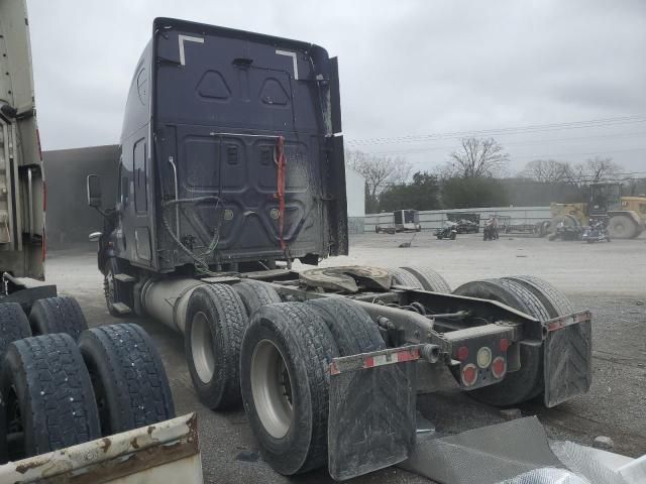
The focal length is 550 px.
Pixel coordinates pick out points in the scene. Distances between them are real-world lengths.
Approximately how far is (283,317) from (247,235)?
2.92 metres

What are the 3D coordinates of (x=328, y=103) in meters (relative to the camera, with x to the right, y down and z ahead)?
(0.07, -1.64, 6.51)

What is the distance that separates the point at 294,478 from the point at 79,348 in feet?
4.85

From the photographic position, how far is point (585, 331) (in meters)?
3.83

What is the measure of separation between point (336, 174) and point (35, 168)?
3.24m

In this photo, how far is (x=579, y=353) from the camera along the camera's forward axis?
3.81 meters

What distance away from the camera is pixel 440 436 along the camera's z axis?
3.74 metres

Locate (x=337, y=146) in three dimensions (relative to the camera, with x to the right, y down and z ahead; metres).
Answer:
(0.17, -1.12, 6.51)

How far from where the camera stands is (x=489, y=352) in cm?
350

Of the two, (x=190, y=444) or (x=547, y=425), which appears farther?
(x=547, y=425)

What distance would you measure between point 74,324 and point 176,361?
2.43 metres

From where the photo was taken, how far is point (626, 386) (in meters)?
4.73

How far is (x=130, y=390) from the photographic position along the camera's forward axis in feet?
8.00

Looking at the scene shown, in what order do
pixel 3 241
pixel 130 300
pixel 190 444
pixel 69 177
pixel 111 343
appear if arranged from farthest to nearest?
pixel 69 177 > pixel 130 300 > pixel 3 241 > pixel 111 343 > pixel 190 444

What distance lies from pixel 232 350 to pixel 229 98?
10.1 feet

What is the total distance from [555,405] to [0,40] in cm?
528

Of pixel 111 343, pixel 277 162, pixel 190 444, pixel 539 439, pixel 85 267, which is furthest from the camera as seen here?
pixel 85 267

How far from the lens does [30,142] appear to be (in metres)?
4.50

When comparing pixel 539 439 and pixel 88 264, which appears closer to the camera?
pixel 539 439

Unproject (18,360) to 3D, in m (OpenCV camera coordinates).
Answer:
(-1.29, 0.50, 2.34)

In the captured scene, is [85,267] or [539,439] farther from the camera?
[85,267]

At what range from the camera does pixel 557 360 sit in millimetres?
3678

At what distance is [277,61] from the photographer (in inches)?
251
